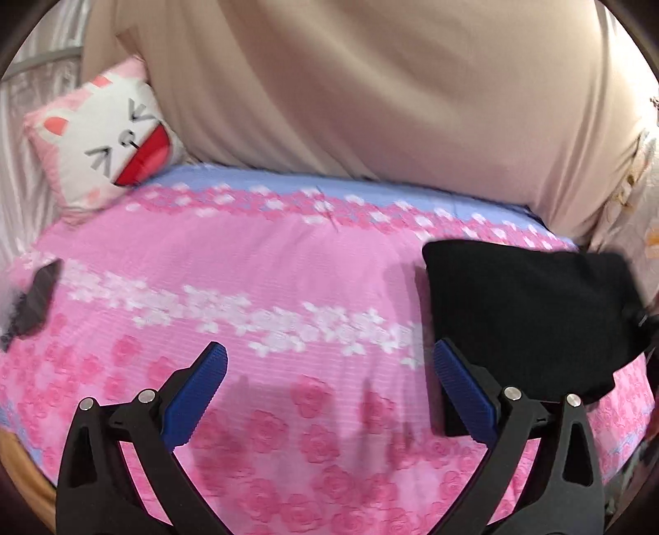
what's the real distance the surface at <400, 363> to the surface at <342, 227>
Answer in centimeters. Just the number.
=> 24.4
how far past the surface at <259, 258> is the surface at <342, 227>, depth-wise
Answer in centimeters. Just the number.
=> 8.0
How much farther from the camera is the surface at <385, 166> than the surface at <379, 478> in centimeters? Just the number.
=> 35.8
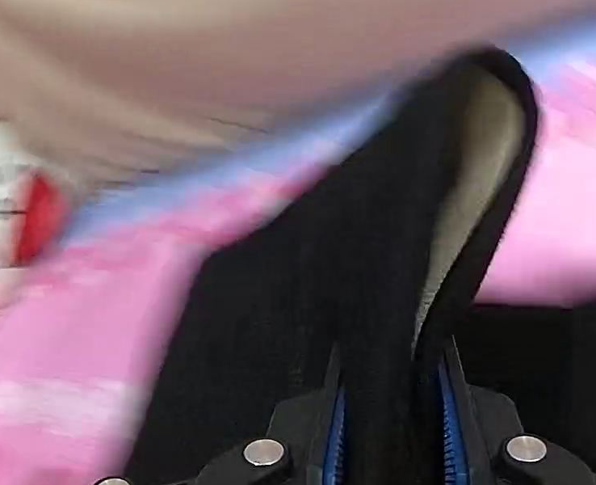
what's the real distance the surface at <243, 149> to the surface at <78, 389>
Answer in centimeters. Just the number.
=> 39.3
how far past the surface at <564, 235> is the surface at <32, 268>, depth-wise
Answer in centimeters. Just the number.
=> 59.9
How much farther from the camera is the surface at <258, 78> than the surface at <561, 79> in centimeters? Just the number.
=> 15.0
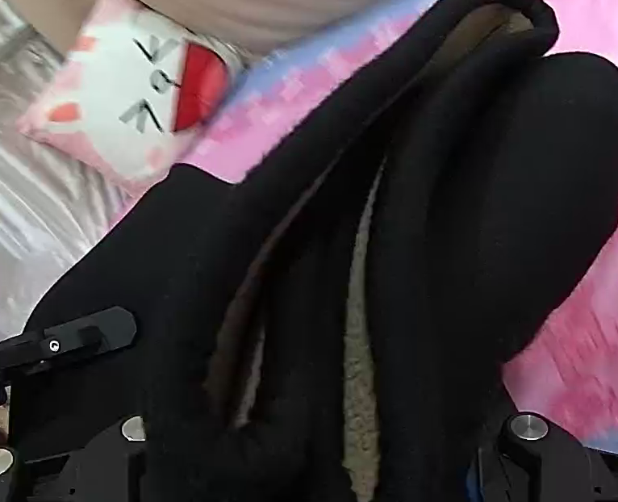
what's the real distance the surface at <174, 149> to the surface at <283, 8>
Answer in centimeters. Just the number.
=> 34.8
